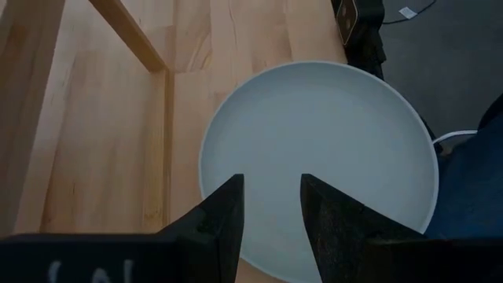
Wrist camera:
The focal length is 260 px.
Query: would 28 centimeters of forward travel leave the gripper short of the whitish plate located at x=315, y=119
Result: Nope.
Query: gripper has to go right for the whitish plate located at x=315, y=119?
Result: Yep.
